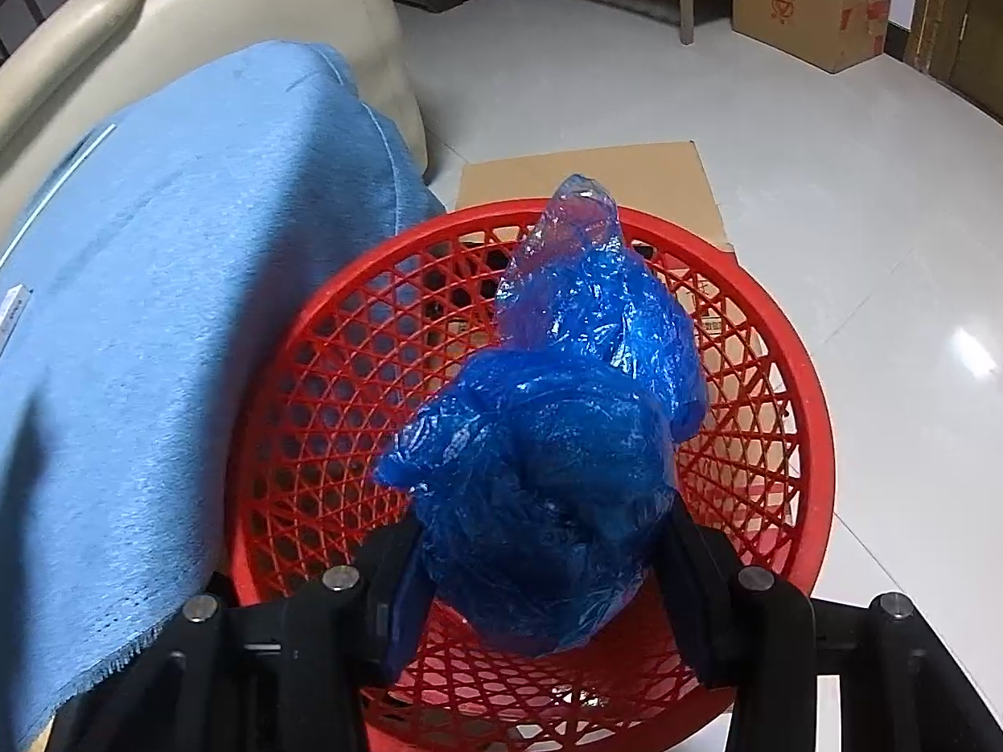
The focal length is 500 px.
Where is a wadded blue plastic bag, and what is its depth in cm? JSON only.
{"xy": [535, 469], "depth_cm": 9.0}
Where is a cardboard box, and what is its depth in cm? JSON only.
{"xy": [812, 1], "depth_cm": 109.8}
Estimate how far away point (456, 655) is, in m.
0.19
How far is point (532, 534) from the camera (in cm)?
8.9
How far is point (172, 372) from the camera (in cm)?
16.0
